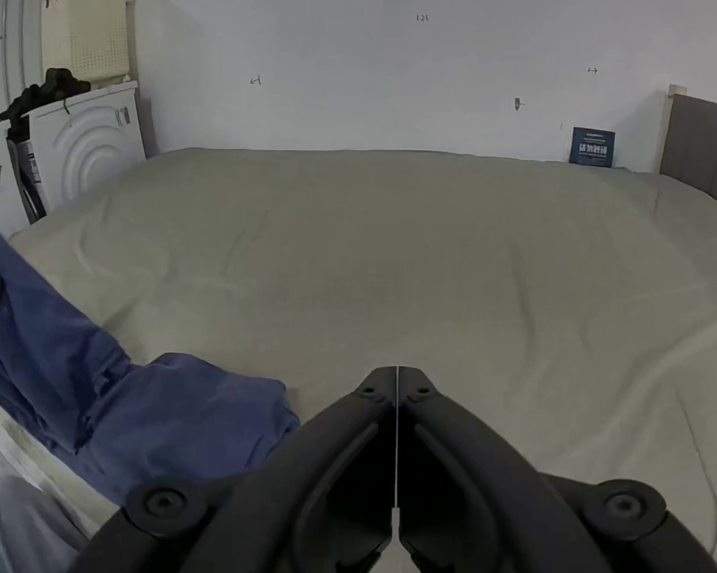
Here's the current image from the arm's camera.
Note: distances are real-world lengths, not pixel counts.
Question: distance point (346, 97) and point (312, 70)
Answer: That's roughly 6.5 in.

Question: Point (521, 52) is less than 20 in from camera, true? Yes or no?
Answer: No

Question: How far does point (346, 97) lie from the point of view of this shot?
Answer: Estimated at 41.2 in.

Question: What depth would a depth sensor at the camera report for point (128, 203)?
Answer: It's 29.7 in away.

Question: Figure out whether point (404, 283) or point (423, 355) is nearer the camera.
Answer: Point (423, 355), I think.

